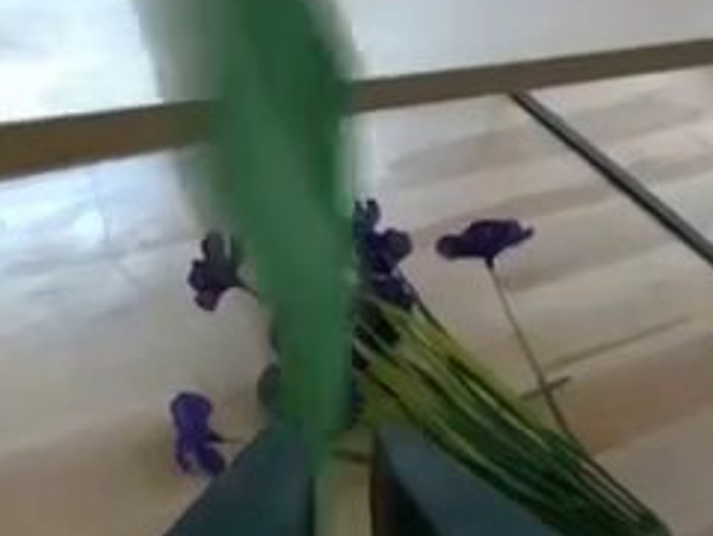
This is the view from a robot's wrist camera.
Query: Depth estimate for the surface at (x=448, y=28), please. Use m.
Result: 0.321
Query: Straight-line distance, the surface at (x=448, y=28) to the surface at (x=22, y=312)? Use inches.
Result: 8.1
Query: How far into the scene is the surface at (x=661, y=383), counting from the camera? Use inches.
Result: 17.0
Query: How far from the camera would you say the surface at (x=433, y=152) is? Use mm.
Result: 544
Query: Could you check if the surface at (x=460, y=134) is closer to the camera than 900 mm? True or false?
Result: true
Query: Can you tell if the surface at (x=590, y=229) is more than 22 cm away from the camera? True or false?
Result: true
